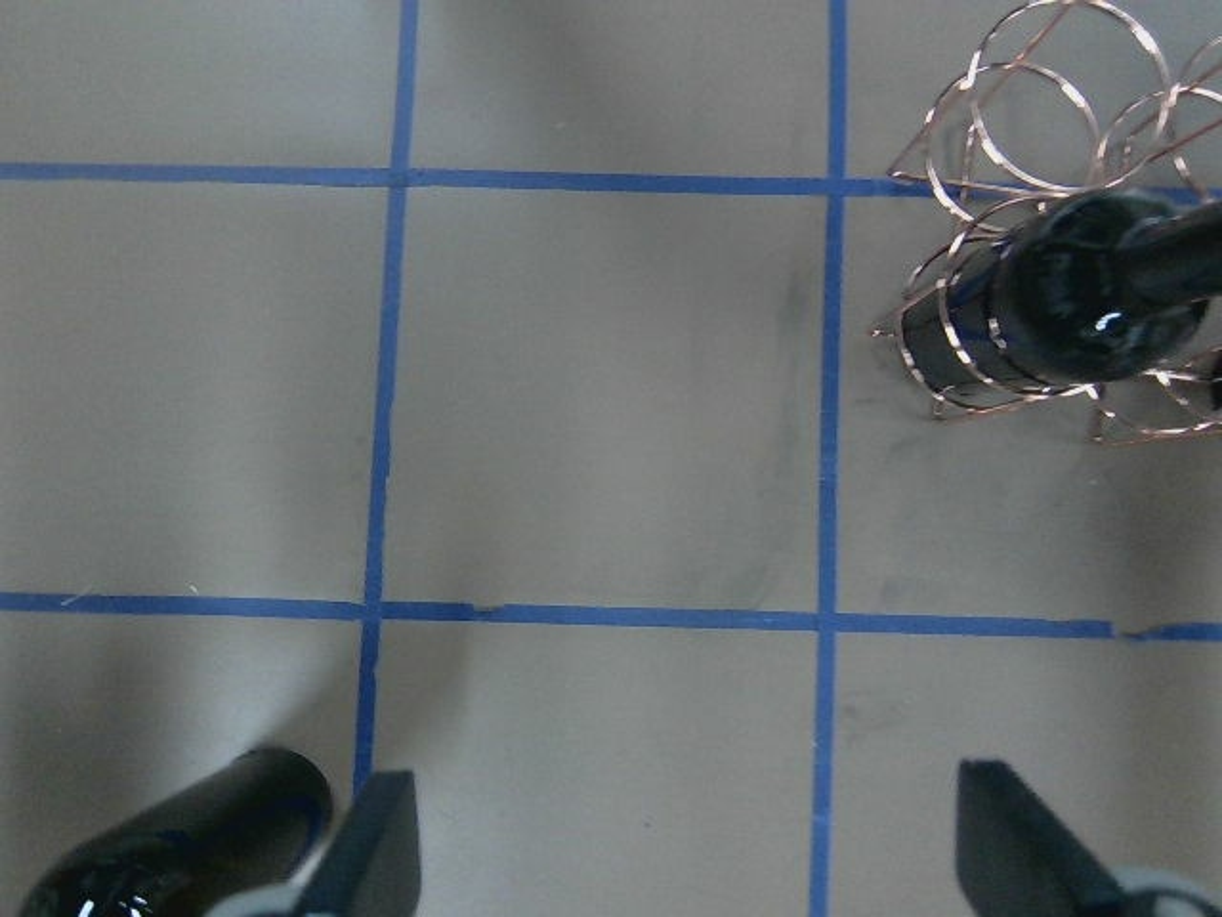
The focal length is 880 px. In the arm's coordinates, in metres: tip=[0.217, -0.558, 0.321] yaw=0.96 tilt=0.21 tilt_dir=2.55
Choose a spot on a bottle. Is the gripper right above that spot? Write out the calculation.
Bottle: pixel (1089, 295)
Spot straight below the gripper: (644, 636)
Gap right in the picture ≈ 0.150 m
Gap up in the picture ≈ 0.127 m
Picture right, in the arm's axes = (cos(yaw), sin(yaw)) = (cos(0.96), sin(0.96)) = (0.574, 0.819)
Picture up, in the arm's axes = (-sin(yaw), cos(yaw)) = (-0.819, 0.574)
Move = gap right × picture right + gap up × picture up = 0.150 × (0.574, 0.819) + 0.127 × (-0.819, 0.574) = (-0.018, 0.196) m
Target = tip + move = (0.217, -0.558) + (-0.018, 0.196) = (0.199, -0.362) m
Distance to move = √((-0.018)² + 0.196²) = 0.197 m
Lined up (within 0.02 m)? 0.197 ≥ 0.02, so no
